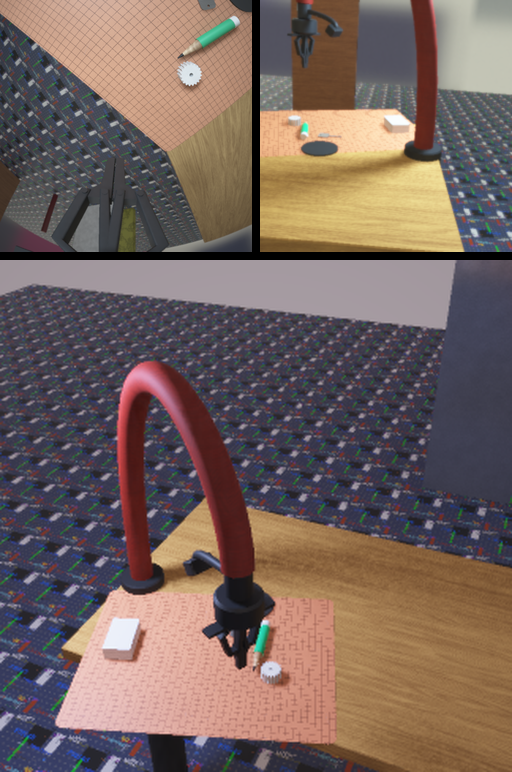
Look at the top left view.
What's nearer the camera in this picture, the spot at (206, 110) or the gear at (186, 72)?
the gear at (186, 72)
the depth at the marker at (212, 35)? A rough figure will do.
Around 18 cm.
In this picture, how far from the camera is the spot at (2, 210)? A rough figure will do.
Estimated at 128 cm.
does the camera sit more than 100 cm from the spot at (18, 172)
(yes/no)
yes
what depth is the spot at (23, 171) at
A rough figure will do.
I'd estimate 161 cm.
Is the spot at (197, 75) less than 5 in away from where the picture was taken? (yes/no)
no
